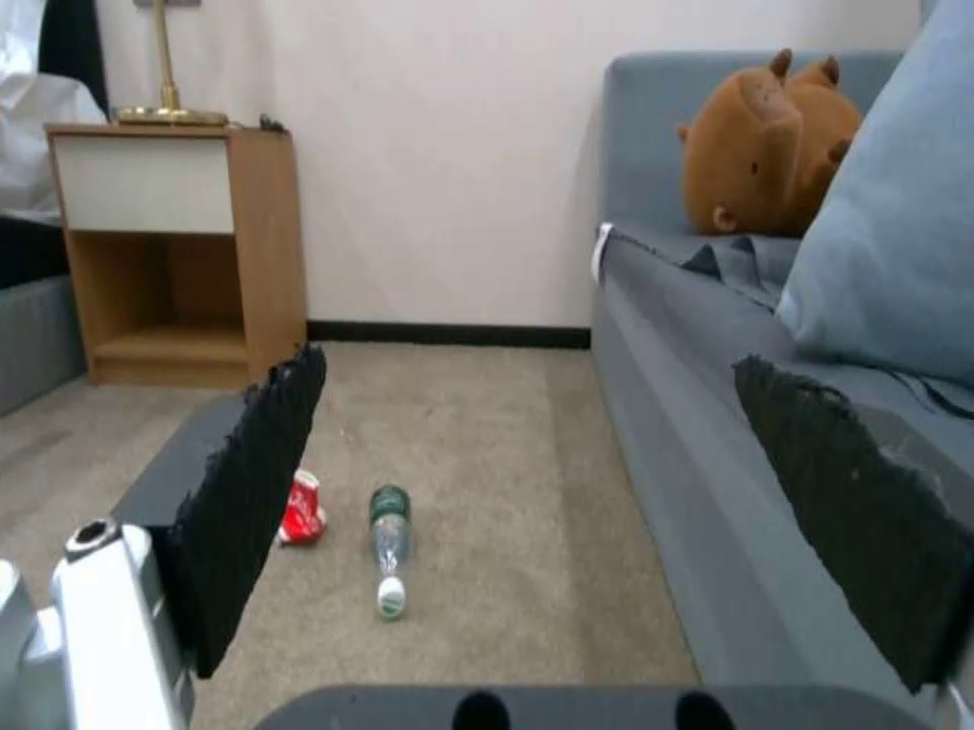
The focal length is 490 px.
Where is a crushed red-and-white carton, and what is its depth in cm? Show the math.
Location: (302, 525)
Edge pixels: (297, 543), (316, 479)
Span in pixels = √((316 - 297)² + (543 - 479)²) = 67 px
Real span ≈ 8.7 cm
Depth = focal length × real span / span in pixels = 490 × 8.7 / 67 = 63.6 cm
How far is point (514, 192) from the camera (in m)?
1.345
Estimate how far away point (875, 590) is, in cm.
8.2
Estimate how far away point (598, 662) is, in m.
0.554
